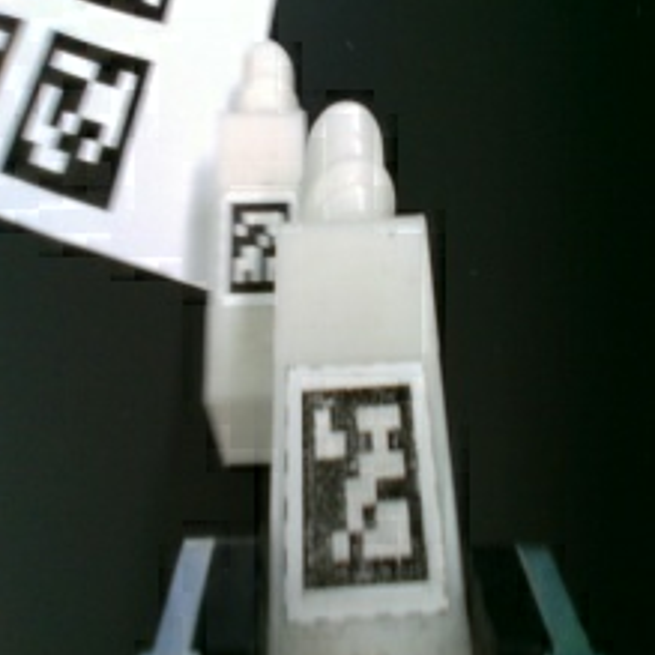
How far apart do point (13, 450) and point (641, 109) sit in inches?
10.36

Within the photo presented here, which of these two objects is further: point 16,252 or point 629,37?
point 629,37

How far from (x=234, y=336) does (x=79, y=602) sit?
0.068 meters

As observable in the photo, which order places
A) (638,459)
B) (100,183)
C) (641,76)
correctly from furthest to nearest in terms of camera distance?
(641,76)
(100,183)
(638,459)

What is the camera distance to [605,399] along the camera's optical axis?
0.171 meters

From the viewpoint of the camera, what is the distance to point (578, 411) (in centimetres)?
16.9

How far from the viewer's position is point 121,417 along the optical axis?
0.164 meters

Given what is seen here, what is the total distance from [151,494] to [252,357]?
0.157ft

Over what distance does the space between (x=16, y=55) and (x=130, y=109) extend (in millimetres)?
57

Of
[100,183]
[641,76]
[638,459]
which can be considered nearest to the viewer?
[638,459]

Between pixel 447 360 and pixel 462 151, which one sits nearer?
pixel 447 360

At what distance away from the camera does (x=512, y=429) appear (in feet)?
0.546

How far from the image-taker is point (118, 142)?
0.649 feet

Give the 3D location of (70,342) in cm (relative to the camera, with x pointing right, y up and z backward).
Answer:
(-9.3, -0.3, -17.2)

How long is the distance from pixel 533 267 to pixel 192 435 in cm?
13.4

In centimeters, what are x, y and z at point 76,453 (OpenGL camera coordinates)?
(-8.5, -2.4, -16.0)

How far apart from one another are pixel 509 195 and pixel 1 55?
0.224m

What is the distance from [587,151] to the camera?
20.2cm

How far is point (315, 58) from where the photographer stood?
214mm

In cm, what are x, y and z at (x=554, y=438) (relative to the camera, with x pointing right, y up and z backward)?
(8.0, -2.2, -16.6)

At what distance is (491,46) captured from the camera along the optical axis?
21.9 centimetres

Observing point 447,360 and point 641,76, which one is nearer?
point 447,360

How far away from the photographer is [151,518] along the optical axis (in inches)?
6.10
